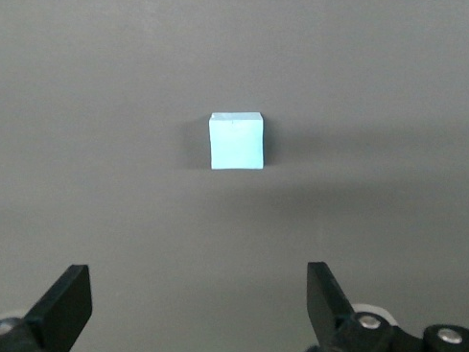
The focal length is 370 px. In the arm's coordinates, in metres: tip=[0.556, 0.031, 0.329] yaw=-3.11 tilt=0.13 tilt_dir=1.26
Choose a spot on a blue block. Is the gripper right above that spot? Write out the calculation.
Blue block: pixel (237, 140)
Where the gripper would land: (224, 150)
Gap right in the image ≈ 0.014 m
Gap up in the image ≈ 0.013 m
Image right, in the arm's axes = (cos(yaw), sin(yaw)) = (cos(-3.11), sin(-3.11)) = (-1.000, -0.032)
Image up, in the arm's axes = (-sin(yaw), cos(yaw)) = (0.032, -1.000)
Move = gap right · image right + gap up · image up = 0.014 · (-1.000, -0.032) + 0.013 · (0.032, -1.000) = (-0.014, -0.013) m
Goal = tip + move = (0.556, 0.031) + (-0.014, -0.013) = (0.542, 0.018) m
Length of the move = √((-0.014)² + (-0.013)²) = 0.019 m
Lined up (within 0.02 m)? 0.019 < 0.02, so yes
